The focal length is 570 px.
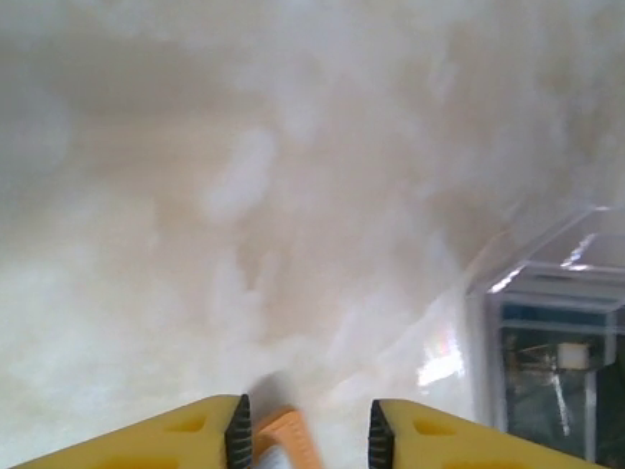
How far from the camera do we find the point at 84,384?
12.6cm

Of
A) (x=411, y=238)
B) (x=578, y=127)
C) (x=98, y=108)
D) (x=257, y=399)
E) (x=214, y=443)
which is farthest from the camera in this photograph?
(x=578, y=127)

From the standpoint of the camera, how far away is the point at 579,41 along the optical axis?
236mm

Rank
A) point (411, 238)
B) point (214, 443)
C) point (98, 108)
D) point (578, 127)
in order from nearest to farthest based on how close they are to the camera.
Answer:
point (214, 443) < point (98, 108) < point (411, 238) < point (578, 127)

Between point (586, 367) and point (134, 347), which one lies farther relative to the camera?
point (586, 367)

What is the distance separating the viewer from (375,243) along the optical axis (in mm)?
179

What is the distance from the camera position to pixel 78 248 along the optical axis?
0.393 ft

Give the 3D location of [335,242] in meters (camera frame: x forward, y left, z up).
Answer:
(0.167, -0.007, -0.002)

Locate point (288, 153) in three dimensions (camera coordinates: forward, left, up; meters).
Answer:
(0.151, 0.007, 0.022)

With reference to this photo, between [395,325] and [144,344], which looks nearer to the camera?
[144,344]

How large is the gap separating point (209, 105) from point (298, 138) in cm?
2.8

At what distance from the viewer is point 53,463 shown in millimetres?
68

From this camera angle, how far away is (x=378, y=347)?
189mm

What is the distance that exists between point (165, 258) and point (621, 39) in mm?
239

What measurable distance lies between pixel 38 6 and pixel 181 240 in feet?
0.190

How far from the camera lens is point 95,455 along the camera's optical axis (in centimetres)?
7.0

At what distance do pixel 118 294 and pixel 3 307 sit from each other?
2.4 cm

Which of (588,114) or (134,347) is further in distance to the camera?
(588,114)

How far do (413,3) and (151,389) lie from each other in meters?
0.132

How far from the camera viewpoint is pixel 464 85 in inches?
7.58

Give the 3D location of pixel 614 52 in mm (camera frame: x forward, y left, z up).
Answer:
(258, -140, 84)

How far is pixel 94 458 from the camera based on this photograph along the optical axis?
0.070 m

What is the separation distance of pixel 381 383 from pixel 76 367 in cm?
10.4
